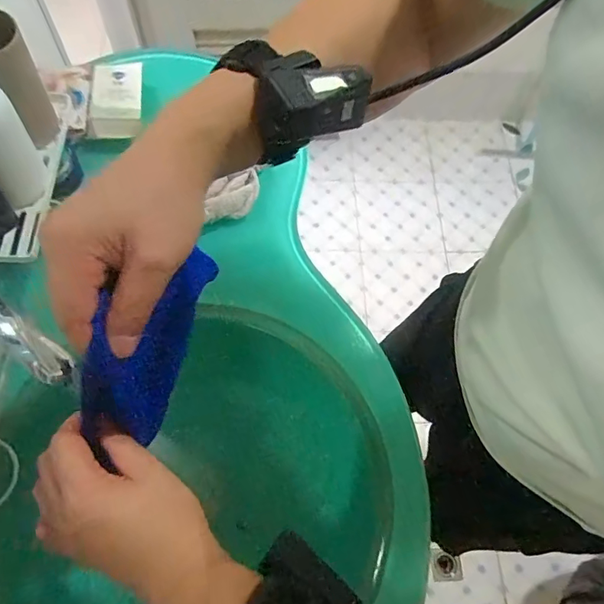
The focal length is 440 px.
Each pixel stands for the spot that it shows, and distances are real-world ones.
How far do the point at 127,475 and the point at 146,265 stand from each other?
0.141m

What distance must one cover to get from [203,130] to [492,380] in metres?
0.259

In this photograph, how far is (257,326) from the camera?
20.86 inches

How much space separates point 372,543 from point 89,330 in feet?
1.171

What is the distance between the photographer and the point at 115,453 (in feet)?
0.926

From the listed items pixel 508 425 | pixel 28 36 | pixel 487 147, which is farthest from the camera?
pixel 487 147

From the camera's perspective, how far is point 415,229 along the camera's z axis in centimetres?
171.2

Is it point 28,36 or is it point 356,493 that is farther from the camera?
point 28,36

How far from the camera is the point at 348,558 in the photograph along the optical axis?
0.427 metres

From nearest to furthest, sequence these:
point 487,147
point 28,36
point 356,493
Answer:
point 356,493 < point 28,36 < point 487,147

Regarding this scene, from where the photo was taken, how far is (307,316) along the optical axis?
542 mm

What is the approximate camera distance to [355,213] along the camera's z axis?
167.5 cm

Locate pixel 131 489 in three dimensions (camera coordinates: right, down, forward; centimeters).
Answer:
(-10.6, 11.7, 26.1)

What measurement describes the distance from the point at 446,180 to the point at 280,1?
0.851 m

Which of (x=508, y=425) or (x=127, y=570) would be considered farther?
(x=508, y=425)

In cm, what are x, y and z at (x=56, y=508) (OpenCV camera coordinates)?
(-15.1, 12.7, 25.6)

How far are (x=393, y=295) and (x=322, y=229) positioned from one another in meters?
0.349

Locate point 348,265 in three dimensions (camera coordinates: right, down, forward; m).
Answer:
(0.165, -0.125, 1.626)

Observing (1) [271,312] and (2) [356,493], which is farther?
(1) [271,312]

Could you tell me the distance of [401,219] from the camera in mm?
1704

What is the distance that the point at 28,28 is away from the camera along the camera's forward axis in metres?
0.823

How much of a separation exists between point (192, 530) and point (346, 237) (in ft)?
4.824

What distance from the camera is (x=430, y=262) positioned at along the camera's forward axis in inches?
65.81
